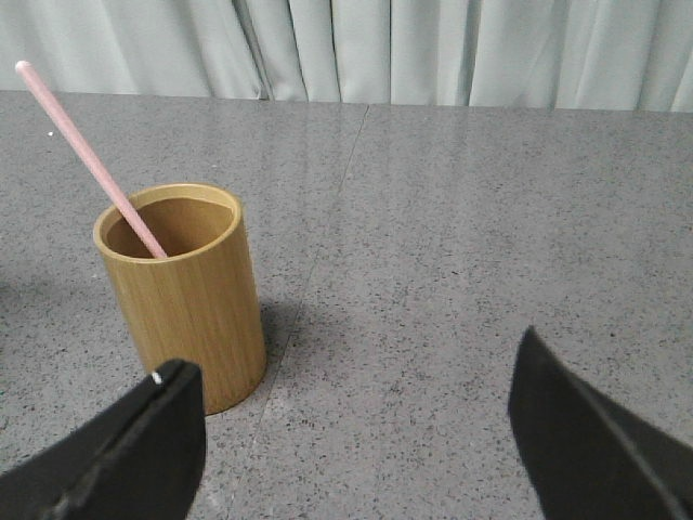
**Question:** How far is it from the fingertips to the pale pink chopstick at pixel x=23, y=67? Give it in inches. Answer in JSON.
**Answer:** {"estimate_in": 10.5}

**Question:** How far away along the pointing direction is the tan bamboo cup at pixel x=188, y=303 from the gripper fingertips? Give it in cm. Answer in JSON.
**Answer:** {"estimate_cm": 17.0}

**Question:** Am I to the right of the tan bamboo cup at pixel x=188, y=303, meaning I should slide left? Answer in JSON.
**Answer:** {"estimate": true}

